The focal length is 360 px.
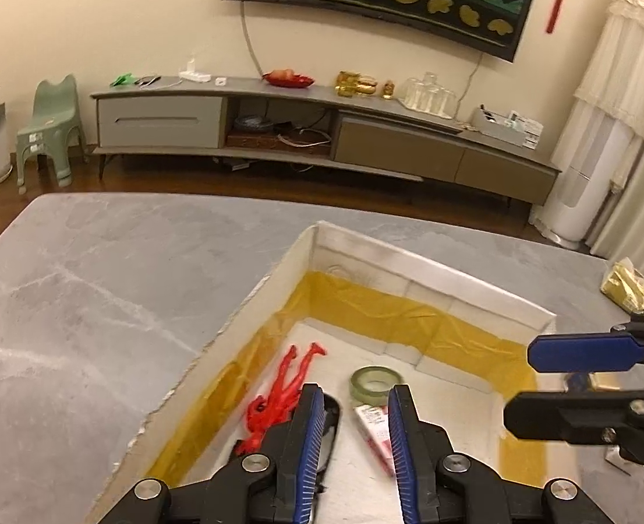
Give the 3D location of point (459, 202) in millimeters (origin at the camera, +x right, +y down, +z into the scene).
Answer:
(718, -328, 1789)

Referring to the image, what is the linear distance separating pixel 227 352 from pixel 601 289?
695 mm

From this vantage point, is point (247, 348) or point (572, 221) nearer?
point (247, 348)

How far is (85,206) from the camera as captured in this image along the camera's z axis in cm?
49.9

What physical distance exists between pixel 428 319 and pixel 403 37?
1.680 m

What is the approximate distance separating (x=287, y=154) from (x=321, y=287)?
4.262 feet

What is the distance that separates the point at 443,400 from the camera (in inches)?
12.30

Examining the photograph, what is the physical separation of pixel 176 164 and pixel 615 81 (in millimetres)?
2267

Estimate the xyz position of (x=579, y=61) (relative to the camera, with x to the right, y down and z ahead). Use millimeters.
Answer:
(1453, -1252, 1462)

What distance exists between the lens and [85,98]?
1.491m

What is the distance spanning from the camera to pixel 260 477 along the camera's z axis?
0.230 feet

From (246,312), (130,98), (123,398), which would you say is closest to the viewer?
(246,312)

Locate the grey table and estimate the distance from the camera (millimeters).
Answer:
(63, 286), 356 millimeters

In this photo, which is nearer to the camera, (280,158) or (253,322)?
(253,322)

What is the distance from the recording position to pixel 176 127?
4.559 feet

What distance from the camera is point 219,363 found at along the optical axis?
0.659ft

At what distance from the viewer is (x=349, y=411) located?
292 mm

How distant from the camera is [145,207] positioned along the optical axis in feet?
1.680
